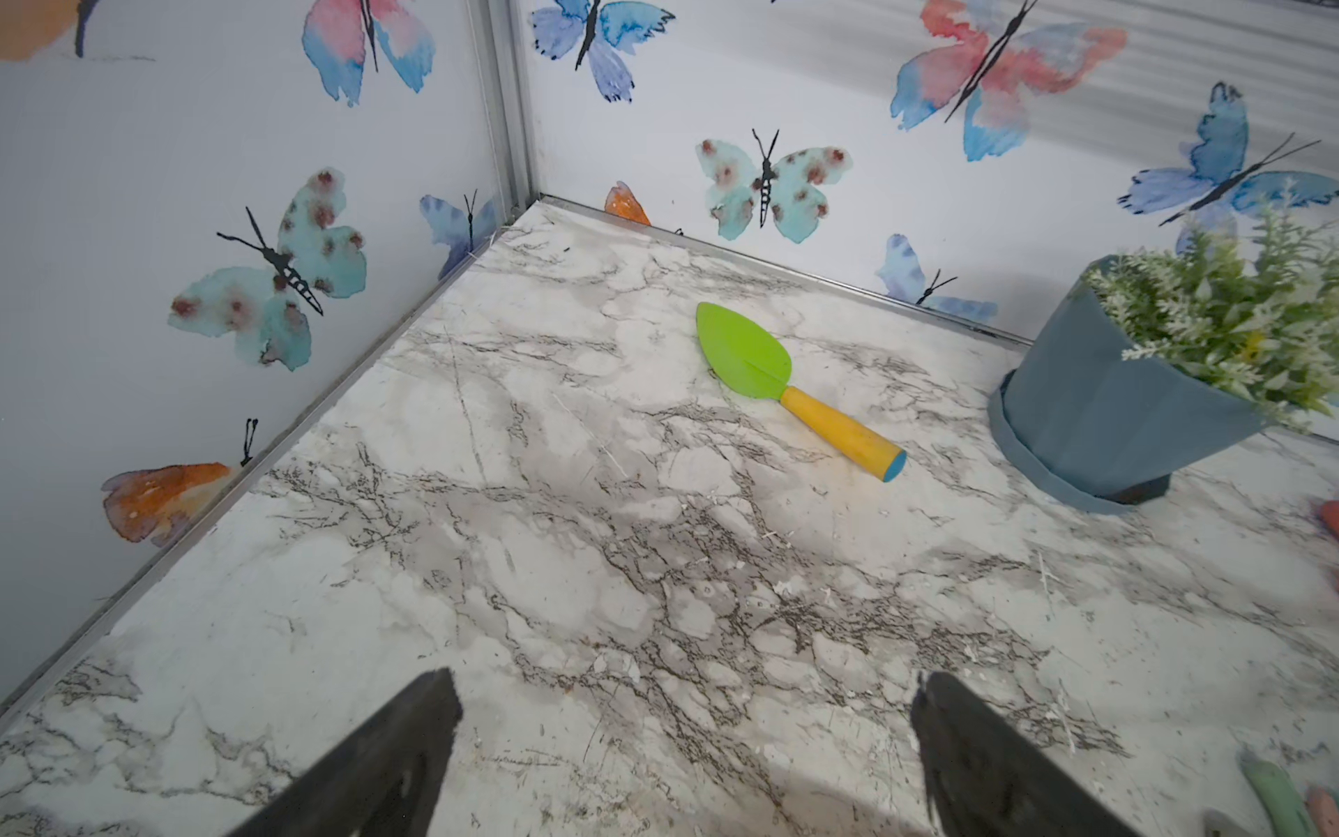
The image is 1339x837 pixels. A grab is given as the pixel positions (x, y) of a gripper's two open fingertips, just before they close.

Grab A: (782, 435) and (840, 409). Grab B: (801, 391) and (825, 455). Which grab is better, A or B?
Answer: A

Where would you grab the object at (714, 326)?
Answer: [[716, 394], [792, 355]]

